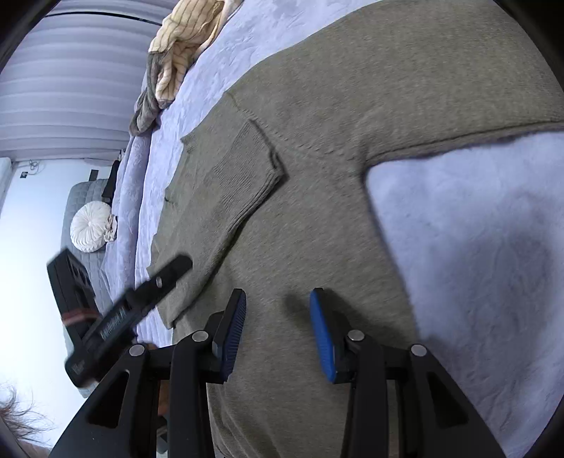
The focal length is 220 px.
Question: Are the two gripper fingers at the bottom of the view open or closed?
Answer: The two gripper fingers are open, with a gap between them.

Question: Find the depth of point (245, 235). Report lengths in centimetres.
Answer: 17.8 cm

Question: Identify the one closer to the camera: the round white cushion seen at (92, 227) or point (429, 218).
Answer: point (429, 218)

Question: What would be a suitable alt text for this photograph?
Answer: A robotic gripper is positioned over an olive garment laid out on a bed.

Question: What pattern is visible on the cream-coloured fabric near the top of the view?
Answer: Thin dark stripes

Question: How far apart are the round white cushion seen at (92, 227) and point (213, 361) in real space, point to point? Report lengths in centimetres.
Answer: 154.8 cm

